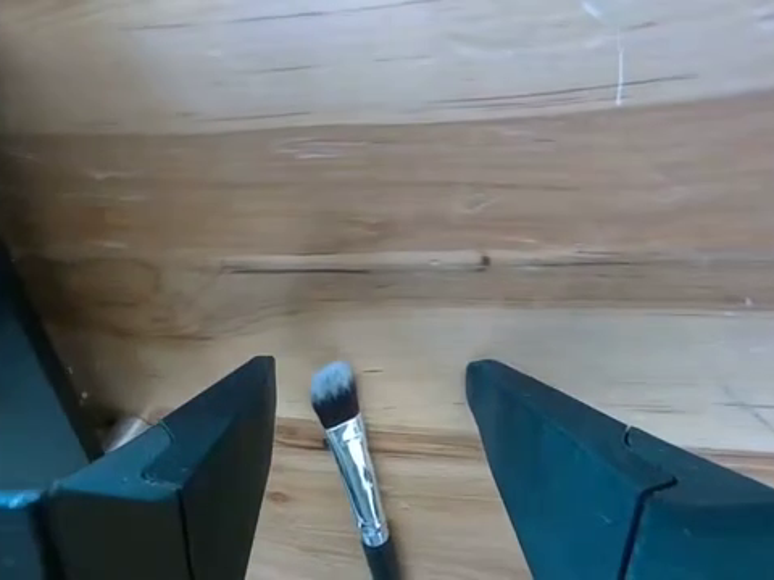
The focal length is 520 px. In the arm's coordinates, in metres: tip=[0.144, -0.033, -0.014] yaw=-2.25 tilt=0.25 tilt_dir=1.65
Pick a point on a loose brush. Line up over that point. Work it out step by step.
Loose brush: at (353, 468)
Where the gripper would land: (389, 386)
Error right in the picture: about -0.006 m
Error up in the picture: about -0.021 m
Picture right, in the arm's axes = (cos(yaw), sin(yaw)) = (cos(-2.25), sin(-2.25)) = (-0.628, -0.778)
Picture up, in the arm's axes = (-sin(yaw), cos(yaw)) = (0.778, -0.628)
Move = error right * picture right + error up * picture up = -0.006 * (-0.628, -0.778) + (-0.021) * (0.778, -0.628) = (-0.013, 0.018) m
Target = tip + move = (0.144, -0.033) + (-0.013, 0.018) = (0.131, -0.015) m
Distance to move = sqrt((-0.013)^2 + 0.018^2) = 0.022 m
Already lined up (within 0.02 m)? 0.022 >= 0.02, so no
